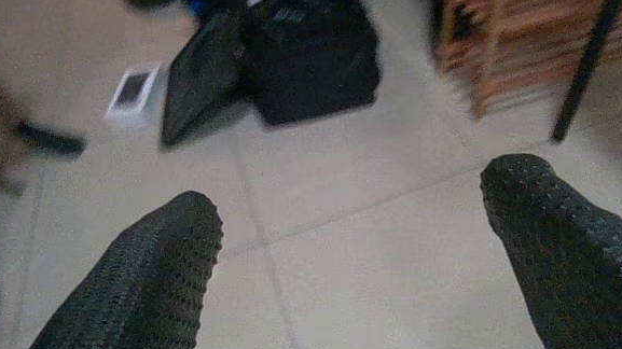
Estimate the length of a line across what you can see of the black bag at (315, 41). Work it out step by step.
True span ≈ 31.0 cm
Opposite edges: (242, 58), (373, 28)
Span in the image = √((373 - 242)² + (58 - 28)²) = 134 px
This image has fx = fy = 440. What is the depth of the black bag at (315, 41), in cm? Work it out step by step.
Depth = focal length · true span / span in the image = 440 · 31.0 / 134 = 101.8 cm
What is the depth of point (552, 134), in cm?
97.1
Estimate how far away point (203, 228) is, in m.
0.090
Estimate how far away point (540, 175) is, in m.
0.085
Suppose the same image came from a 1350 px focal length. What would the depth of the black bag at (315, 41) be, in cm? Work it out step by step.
Depth = focal length · true span / span in the image = 1350 · 31.0 / 134 = 312.3 cm
